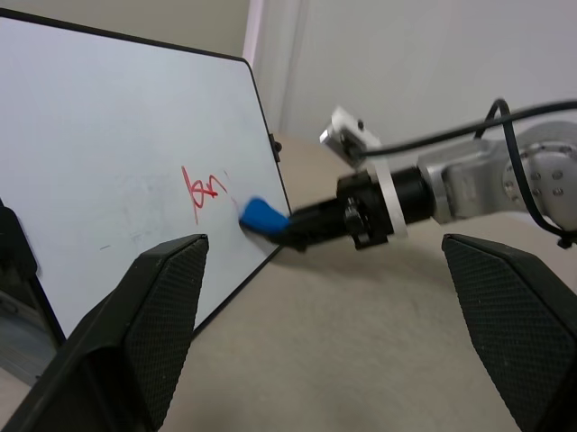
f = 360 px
The depth gap between the point at (18, 67) and the farther point at (103, 101) is 3.8 cm.
Measured in 3D, the distance from the point at (18, 67) to the point at (267, 31) is 76.5 cm.
The Euclidean distance from the point at (458, 346) to the point at (103, 101) measures 31.1 cm.
Comparing how far the point at (267, 31) and the point at (176, 161) are from the camera, the farther is the point at (267, 31).
The scene depth at the point at (404, 182) is 28.6 cm.
Along the camera's viewing axis, the point at (458, 346) is 28.7 cm out.
